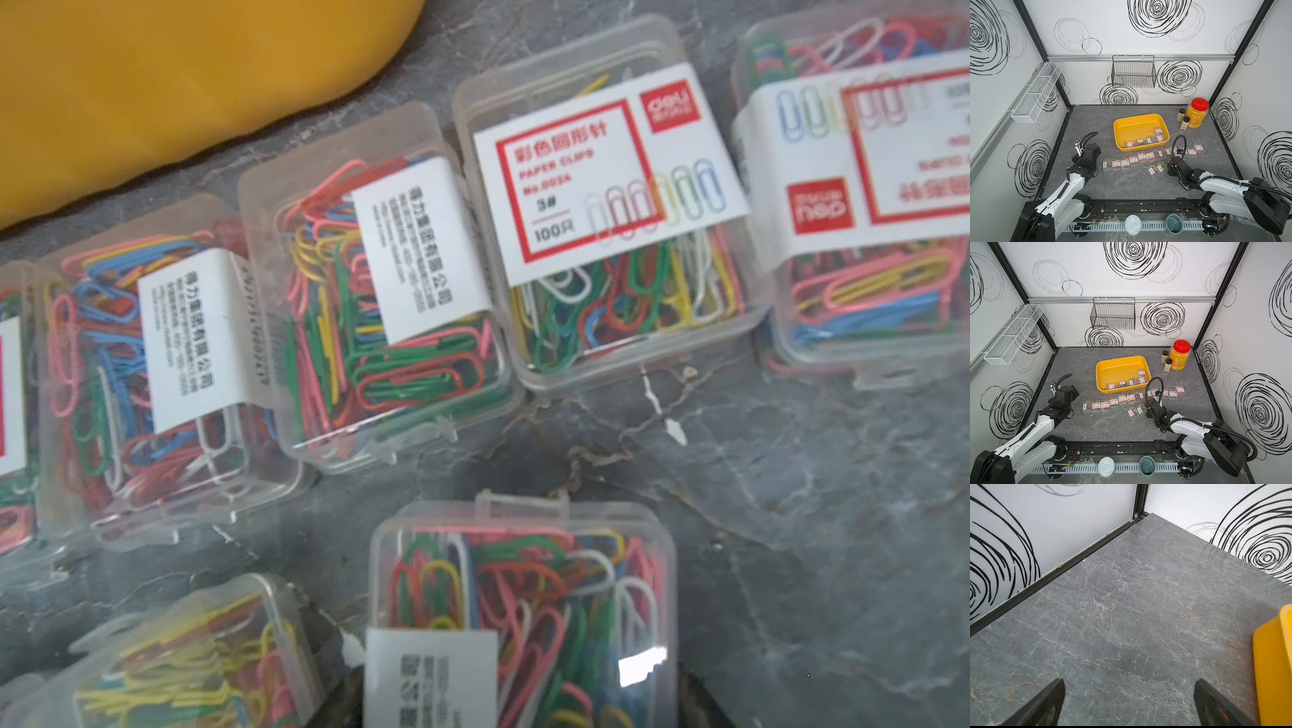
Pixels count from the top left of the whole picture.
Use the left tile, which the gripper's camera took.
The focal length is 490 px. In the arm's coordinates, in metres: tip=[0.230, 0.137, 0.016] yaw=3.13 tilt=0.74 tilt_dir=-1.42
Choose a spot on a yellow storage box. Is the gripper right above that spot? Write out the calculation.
Yellow storage box: at (59, 88)
Spot straight below the gripper: (521, 689)
Offset right in the picture ≈ -0.100 m
Offset up in the picture ≈ 0.117 m
Picture right, in the arm's axes = (cos(yaw), sin(yaw)) = (cos(3.13), sin(3.13)) = (-1.000, 0.012)
Picture up, in the arm's axes = (-sin(yaw), cos(yaw)) = (-0.012, -1.000)
Move = offset right * picture right + offset up * picture up = -0.100 * (-1.000, 0.012) + 0.117 * (-0.012, -1.000) = (0.099, -0.118) m
New position = tip + move = (0.230, 0.137) + (0.099, -0.118) = (0.329, 0.019) m
Distance to move = sqrt(0.099^2 + (-0.118)^2) = 0.154 m
Lined up (within 0.02 m)? 0.154 >= 0.02, so no
